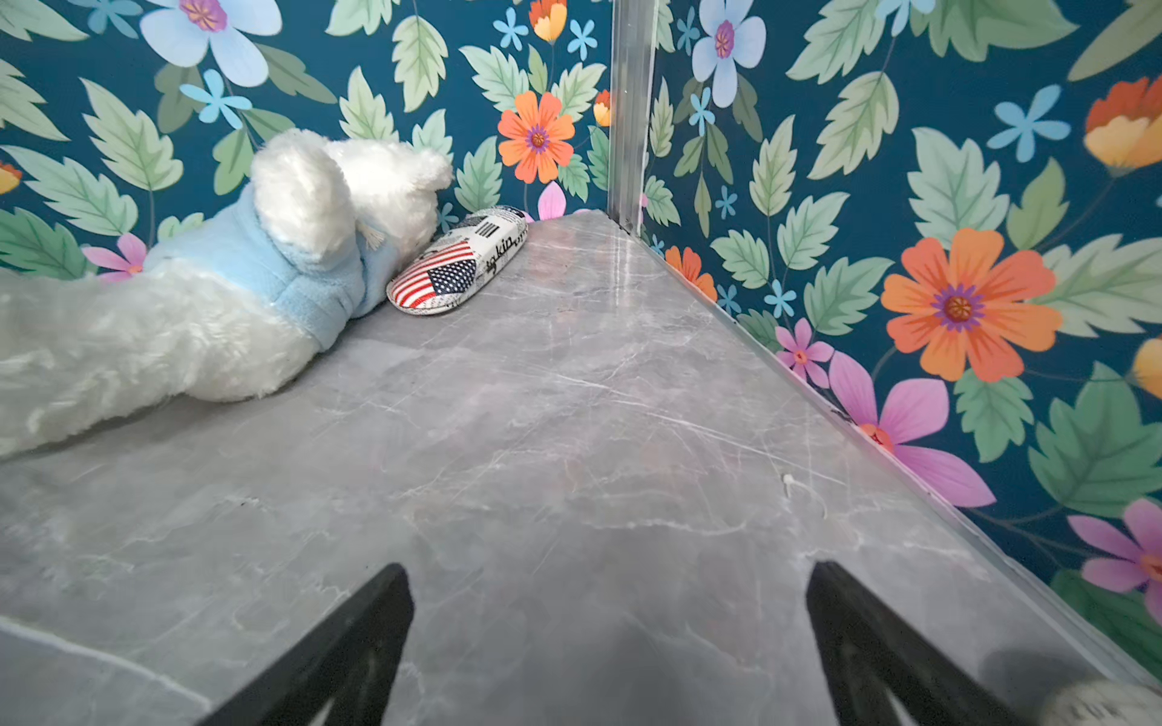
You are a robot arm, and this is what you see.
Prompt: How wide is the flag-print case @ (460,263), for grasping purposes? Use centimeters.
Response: 5.9

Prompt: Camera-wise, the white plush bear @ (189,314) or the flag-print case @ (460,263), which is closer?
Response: white plush bear

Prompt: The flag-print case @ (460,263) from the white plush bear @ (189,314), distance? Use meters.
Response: 0.169

